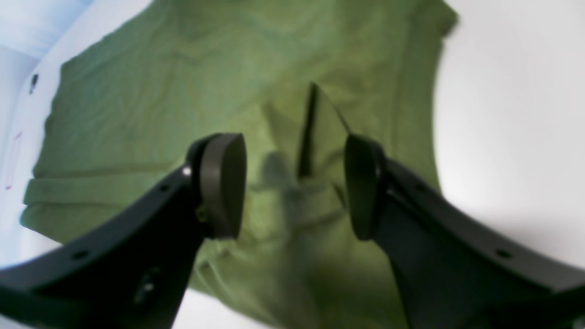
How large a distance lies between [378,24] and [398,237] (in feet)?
0.496

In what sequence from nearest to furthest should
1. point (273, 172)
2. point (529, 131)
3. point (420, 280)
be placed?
point (420, 280) → point (529, 131) → point (273, 172)

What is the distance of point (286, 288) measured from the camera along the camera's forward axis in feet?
0.521

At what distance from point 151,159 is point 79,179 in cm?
18.6

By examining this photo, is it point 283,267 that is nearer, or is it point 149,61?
point 283,267

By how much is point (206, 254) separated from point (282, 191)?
0.279 feet

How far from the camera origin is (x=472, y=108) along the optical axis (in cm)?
13.7

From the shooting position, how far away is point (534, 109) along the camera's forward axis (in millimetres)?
123

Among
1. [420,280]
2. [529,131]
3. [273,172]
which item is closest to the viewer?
[420,280]

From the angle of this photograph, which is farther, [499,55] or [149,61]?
[149,61]

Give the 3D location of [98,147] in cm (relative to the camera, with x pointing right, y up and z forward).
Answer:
(-28.2, 2.5, 36.1)

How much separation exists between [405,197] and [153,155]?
0.284 meters

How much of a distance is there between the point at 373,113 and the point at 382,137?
0.017 m

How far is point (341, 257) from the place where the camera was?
0.148 metres

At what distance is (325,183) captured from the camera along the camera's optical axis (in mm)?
160

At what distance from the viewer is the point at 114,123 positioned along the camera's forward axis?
34.8 cm

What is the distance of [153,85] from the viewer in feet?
1.020

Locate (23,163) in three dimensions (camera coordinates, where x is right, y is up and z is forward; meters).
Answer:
(-0.606, 0.003, 0.553)

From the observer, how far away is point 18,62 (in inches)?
29.45

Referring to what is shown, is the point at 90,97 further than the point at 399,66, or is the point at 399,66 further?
the point at 90,97

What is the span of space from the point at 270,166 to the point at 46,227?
1.530ft

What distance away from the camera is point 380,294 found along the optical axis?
0.444ft

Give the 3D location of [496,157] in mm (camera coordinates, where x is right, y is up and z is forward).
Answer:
(104, 4, 128)
